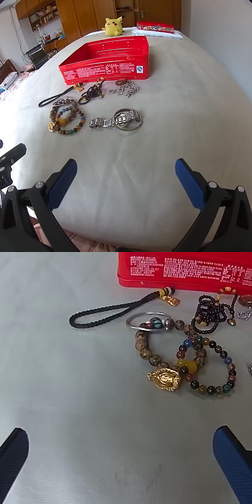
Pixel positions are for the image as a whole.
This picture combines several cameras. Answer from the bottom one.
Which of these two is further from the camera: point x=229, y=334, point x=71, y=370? point x=229, y=334
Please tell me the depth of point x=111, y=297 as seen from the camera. 0.279m
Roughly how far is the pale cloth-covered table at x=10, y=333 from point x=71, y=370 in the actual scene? 0.101m
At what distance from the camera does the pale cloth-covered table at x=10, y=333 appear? 0.240m
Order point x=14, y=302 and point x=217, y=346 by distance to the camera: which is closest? point x=217, y=346
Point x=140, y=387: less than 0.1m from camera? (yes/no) no
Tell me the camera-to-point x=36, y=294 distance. 0.287m
